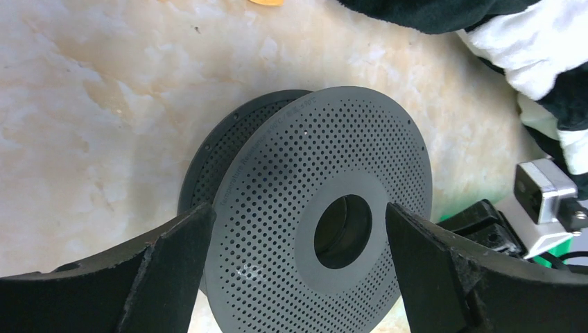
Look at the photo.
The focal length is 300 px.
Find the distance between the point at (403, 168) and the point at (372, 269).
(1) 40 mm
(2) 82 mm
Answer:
2
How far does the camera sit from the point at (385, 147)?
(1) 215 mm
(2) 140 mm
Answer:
1
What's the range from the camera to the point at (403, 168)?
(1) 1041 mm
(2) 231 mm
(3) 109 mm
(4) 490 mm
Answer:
2
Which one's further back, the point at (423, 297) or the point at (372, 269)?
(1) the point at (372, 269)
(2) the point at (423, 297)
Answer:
1
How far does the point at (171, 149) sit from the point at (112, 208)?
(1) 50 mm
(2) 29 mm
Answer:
1
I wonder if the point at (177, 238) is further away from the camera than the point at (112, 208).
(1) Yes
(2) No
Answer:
2
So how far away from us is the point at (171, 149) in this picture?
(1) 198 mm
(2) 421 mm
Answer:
1
